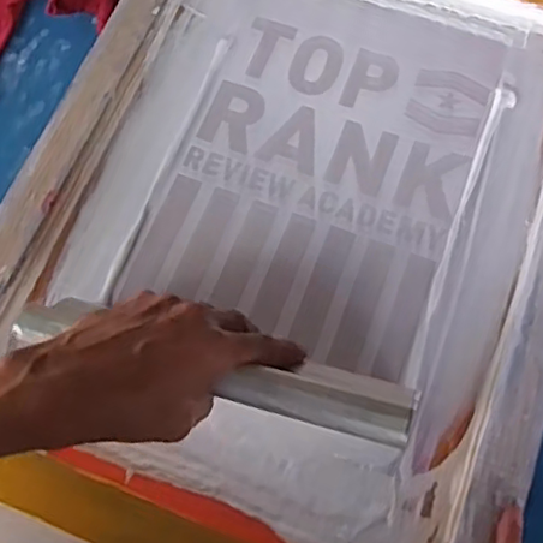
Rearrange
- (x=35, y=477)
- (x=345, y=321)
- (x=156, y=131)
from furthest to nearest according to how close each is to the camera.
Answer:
(x=156, y=131) → (x=345, y=321) → (x=35, y=477)

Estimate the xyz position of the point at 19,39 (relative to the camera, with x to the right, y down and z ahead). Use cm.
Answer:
(-24.6, -22.8, 70.0)

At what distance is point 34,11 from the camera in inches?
27.67

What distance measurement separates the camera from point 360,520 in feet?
1.753

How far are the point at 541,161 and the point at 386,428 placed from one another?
334 millimetres

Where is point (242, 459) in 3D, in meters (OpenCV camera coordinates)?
(-0.022, 0.141, 0.551)

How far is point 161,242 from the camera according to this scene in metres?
0.619

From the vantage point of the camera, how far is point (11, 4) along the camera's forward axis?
0.708 metres

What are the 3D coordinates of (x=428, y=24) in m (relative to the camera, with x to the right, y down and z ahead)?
(0.151, -0.238, 0.687)

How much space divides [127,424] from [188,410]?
0.037 metres

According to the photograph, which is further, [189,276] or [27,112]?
[27,112]

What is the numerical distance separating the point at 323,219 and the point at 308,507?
234 millimetres

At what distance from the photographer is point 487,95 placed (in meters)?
0.656

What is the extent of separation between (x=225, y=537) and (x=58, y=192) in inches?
12.13

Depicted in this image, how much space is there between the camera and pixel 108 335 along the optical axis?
40.4 cm

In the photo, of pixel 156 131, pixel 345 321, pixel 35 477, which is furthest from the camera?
pixel 156 131

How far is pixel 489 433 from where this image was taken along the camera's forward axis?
0.528m

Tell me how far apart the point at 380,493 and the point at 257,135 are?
12.68 inches

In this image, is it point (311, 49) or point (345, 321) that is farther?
point (311, 49)

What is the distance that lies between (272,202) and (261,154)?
5.0 centimetres

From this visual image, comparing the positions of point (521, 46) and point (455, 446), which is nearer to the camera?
point (455, 446)

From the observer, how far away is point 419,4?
2.271ft

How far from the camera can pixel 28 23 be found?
0.702 metres
